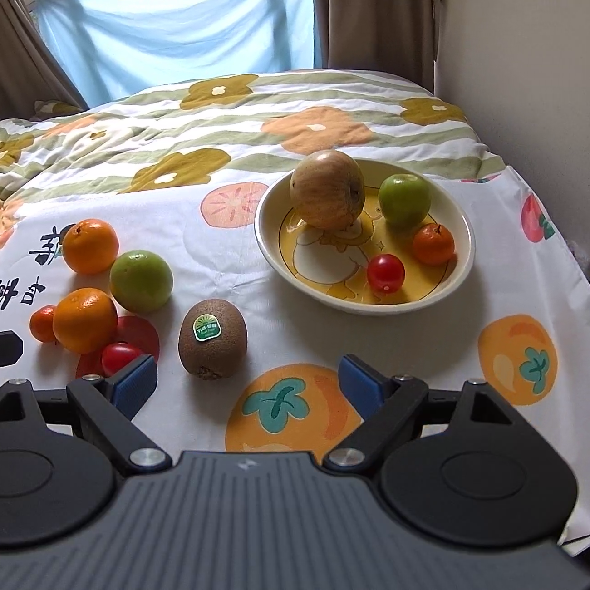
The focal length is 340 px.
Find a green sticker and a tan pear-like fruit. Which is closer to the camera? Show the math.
Green sticker: at (207, 327), depth ≈ 22.7 cm
Tan pear-like fruit: at (326, 189), depth ≈ 26.4 cm
Depths: 22.7 < 26.4
Closer to the camera: green sticker
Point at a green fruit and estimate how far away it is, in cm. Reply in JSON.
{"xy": [404, 199], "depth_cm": 27.6}
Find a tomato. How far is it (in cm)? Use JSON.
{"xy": [385, 272], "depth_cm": 24.6}
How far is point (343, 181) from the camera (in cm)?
26.4
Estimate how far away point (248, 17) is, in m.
1.187
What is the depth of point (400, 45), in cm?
108.7
